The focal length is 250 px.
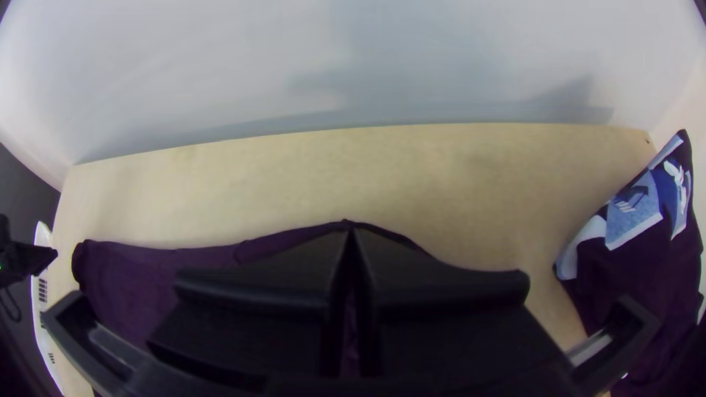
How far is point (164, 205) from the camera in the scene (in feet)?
0.71

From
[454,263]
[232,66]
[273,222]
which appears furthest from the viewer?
[232,66]

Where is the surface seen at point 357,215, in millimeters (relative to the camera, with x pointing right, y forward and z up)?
(2, 183, -34)

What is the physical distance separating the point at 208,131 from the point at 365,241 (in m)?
0.30

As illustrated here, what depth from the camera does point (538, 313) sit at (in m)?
0.12

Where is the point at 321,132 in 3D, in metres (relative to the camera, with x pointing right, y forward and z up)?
(-0.029, 0.224, 0.032)

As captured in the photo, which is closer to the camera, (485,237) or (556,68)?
(485,237)

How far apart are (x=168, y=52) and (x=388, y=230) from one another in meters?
0.26

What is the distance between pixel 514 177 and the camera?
175mm

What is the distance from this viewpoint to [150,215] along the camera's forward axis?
213 mm

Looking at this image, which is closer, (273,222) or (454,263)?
(454,263)

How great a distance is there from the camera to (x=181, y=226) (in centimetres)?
20.1

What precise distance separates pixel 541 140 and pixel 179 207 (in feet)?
1.18

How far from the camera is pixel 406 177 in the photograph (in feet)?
0.63

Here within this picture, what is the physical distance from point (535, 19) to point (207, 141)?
410 millimetres

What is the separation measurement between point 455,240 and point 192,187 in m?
0.24

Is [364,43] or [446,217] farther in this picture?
[364,43]

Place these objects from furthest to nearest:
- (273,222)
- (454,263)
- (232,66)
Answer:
1. (232,66)
2. (273,222)
3. (454,263)

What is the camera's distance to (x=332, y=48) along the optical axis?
203mm

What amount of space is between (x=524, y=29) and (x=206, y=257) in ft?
1.14

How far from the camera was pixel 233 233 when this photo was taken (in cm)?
19.0

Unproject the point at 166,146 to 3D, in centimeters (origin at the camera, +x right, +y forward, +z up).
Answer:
(-29.0, 31.2, 3.4)

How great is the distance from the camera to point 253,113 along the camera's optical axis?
270mm
